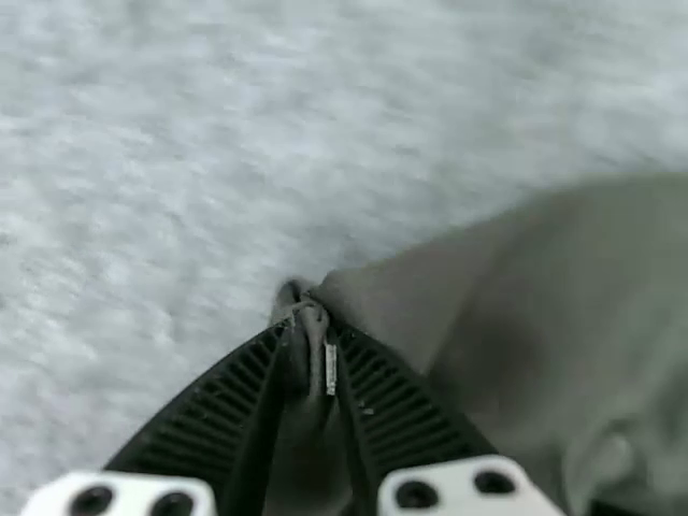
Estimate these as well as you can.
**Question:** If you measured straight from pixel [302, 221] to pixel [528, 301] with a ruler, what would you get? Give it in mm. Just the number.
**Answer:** 69

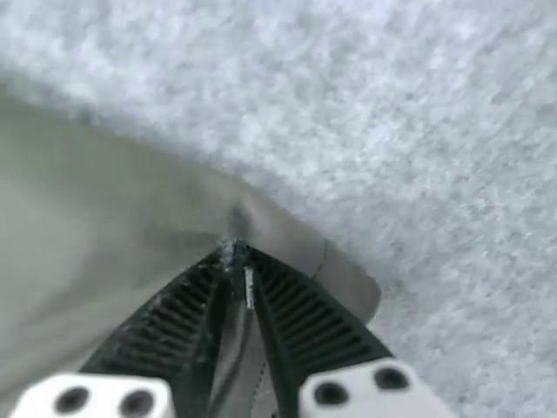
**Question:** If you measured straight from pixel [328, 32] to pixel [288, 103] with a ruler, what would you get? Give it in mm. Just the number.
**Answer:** 19

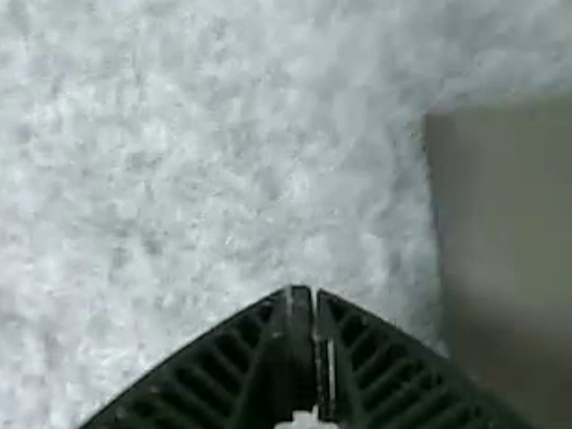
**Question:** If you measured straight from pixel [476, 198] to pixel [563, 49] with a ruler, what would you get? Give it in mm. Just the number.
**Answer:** 31

